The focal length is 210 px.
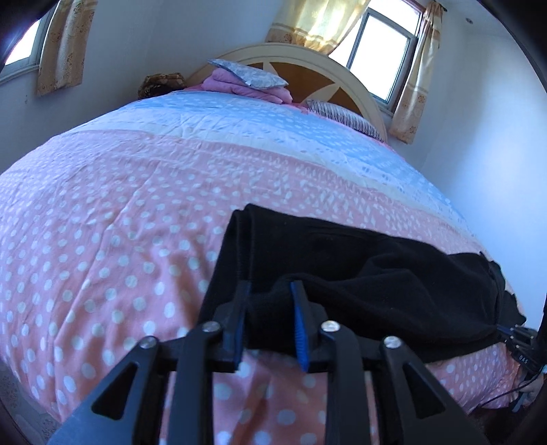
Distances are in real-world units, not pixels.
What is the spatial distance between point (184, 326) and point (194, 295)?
2.4 cm

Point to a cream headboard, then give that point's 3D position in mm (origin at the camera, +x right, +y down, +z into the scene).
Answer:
(307,58), at (325, -1402, 1211)

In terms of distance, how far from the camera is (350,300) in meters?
0.131

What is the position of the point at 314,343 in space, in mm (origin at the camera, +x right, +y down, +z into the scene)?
(18, 42, 71)

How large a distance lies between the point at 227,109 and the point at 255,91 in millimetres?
560

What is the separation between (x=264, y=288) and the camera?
0.469 ft

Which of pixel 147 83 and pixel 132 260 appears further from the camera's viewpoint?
pixel 147 83

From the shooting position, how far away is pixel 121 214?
0.160 m

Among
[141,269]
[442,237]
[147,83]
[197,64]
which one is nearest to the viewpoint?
[141,269]

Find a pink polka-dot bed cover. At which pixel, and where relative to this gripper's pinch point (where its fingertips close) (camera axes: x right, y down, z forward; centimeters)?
(102, 223), offset (-14.7, -4.5, 1.4)

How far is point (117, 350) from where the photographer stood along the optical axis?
0.276 feet

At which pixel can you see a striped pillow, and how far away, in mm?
(345, 116), 1297 mm

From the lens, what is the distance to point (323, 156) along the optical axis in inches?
17.90

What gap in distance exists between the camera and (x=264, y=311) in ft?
0.358

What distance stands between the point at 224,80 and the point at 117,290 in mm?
1336

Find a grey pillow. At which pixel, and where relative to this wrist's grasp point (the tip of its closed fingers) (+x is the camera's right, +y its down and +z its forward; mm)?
(249, 82), offset (-103, -917, 852)

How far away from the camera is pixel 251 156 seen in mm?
337

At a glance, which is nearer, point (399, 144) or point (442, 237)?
point (442, 237)

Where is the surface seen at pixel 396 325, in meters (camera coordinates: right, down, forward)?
(0.100, 0.070, 0.129)

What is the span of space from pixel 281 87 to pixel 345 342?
4.868ft

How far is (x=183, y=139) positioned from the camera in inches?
13.08
